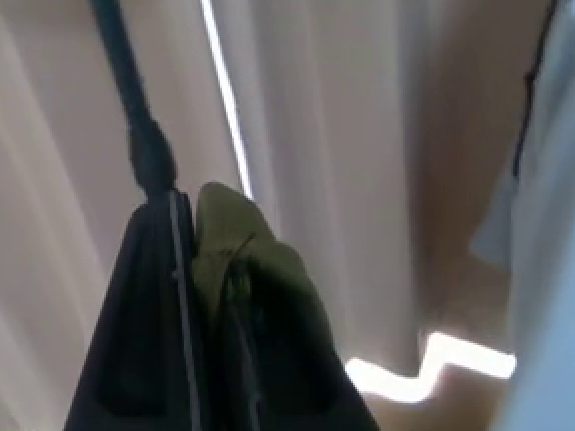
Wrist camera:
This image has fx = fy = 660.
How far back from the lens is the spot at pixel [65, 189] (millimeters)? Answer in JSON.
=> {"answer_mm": 747}
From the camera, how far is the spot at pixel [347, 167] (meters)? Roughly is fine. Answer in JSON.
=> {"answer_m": 0.82}
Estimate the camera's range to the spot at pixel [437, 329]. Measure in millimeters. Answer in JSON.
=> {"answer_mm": 1162}
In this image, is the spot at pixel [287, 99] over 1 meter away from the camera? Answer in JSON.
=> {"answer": false}
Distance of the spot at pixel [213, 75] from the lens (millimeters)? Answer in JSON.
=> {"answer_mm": 702}
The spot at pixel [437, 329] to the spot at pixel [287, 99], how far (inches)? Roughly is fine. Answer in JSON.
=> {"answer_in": 23}
